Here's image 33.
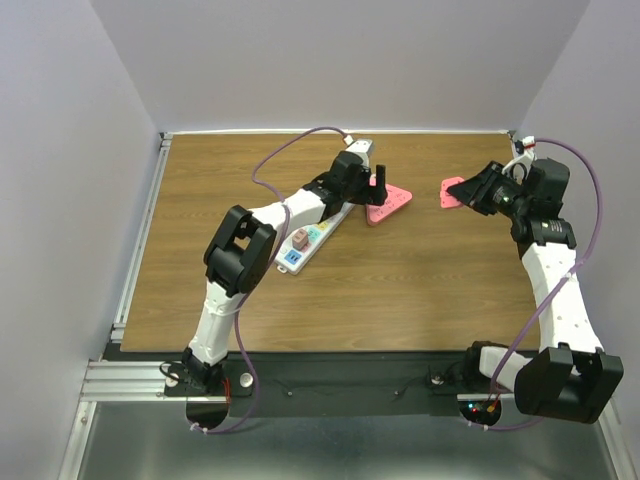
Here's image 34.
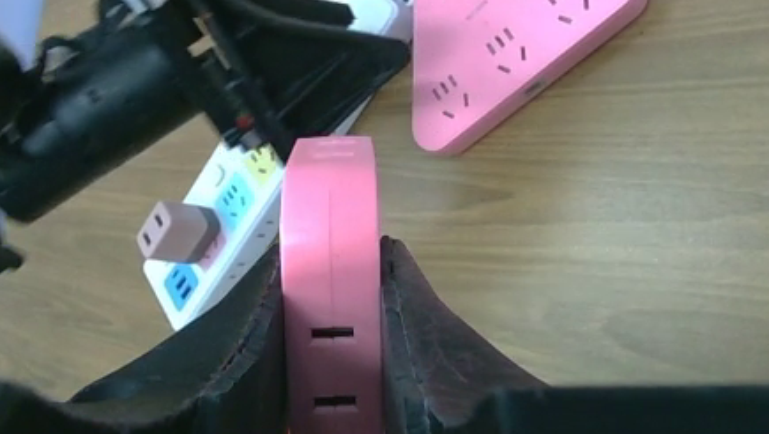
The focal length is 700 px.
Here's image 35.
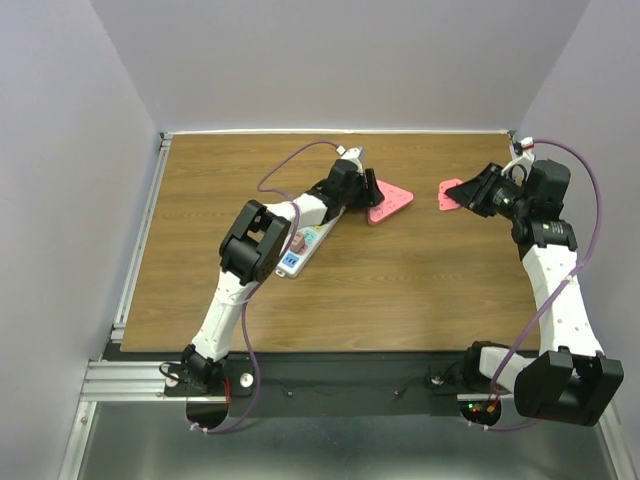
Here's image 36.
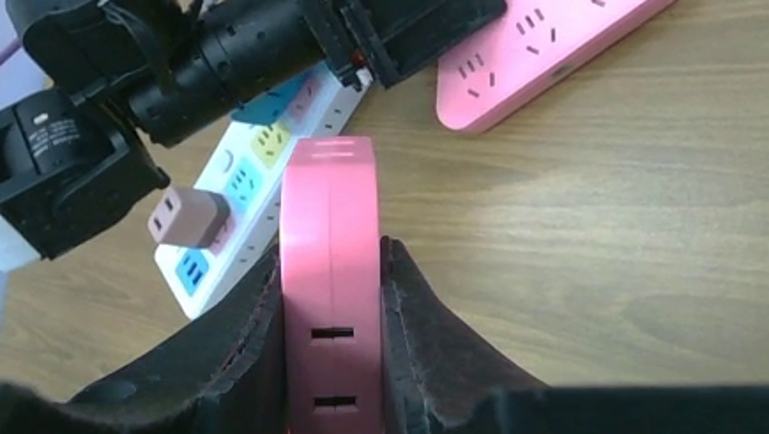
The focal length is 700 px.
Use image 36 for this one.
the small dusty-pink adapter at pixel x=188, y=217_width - 5.2 cm.
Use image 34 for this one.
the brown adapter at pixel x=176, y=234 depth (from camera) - 50.0 cm.
